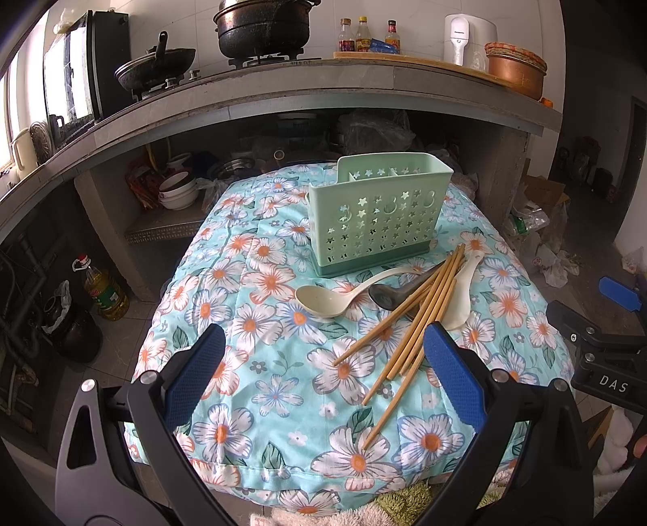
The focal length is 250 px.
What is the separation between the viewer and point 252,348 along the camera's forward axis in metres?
0.255

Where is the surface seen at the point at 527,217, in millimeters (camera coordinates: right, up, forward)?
(803, 158, 736)

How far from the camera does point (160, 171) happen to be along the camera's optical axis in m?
0.899

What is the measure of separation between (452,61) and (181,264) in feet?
3.524

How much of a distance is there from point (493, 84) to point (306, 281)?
2.143 ft

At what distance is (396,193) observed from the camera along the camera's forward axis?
0.914 ft

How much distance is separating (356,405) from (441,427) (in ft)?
0.287

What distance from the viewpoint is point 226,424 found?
0.623ft

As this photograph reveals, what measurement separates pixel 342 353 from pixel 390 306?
8.3cm

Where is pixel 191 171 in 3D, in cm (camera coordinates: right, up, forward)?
(-50.0, 32.3, 79.7)

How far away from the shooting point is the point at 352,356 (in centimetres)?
24.7

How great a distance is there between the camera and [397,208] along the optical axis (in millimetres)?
296

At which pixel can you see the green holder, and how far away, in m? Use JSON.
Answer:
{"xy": [376, 219], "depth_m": 0.304}

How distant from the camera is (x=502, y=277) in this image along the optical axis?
0.308 metres

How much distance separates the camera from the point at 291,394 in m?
0.215

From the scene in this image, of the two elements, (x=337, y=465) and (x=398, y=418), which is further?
(x=398, y=418)

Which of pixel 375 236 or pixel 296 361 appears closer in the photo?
pixel 296 361

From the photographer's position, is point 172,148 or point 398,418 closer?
point 398,418
